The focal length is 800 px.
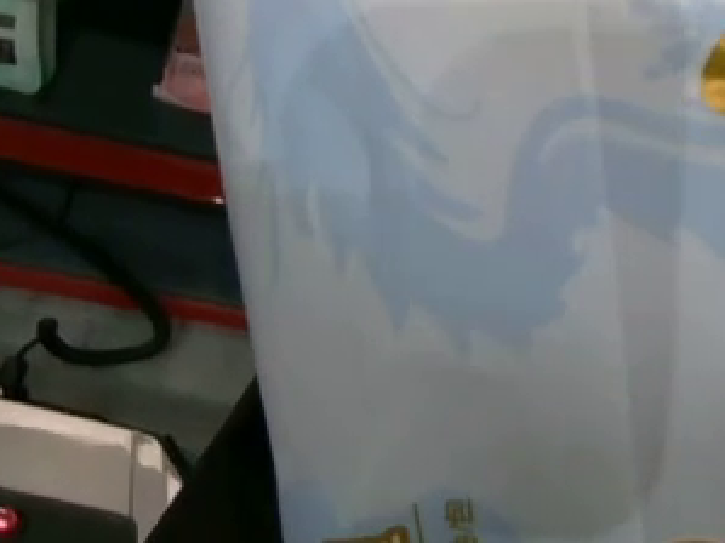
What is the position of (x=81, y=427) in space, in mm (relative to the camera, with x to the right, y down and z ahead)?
(-331, 189, 1052)

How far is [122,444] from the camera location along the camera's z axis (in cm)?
105.3

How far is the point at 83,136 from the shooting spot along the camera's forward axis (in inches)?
28.85

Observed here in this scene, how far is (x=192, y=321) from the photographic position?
120.0 cm

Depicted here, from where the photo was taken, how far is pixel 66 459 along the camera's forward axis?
1.013 meters

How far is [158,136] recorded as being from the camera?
0.728 m

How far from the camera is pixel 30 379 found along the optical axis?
119.9 cm

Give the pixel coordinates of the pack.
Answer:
[597,241]

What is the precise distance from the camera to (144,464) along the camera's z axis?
1040mm

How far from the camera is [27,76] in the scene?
2.374 feet
